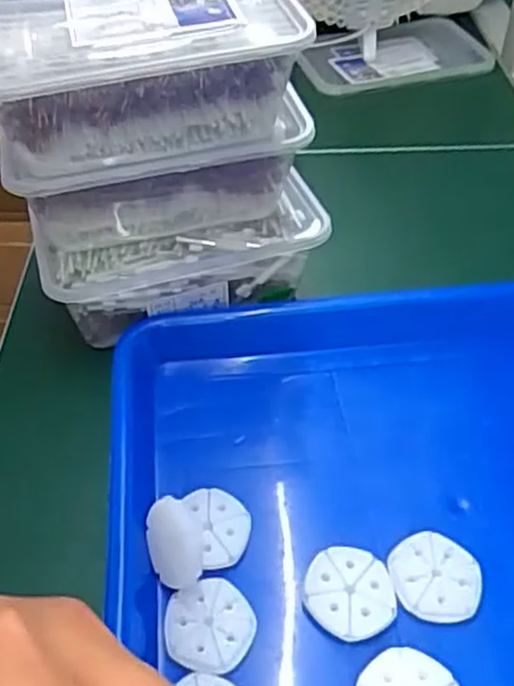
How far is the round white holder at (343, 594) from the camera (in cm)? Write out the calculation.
Edges: (347, 546), (347, 642)
Actual size ≈ 4.2 cm
Size in the image = 642 - 546 = 96 px
Focal length ≈ 720 px
Distance from the camera = focal length × actual size / size in the image = 720 × 4.2 / 96 = 31.5 cm
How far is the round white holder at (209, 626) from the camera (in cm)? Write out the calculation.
Edges: (213, 577), (213, 674)
Actual size ≈ 4.2 cm
Size in the image = 674 - 577 = 97 px
Distance from the camera = focal length × actual size / size in the image = 720 × 4.2 / 97 = 31.2 cm
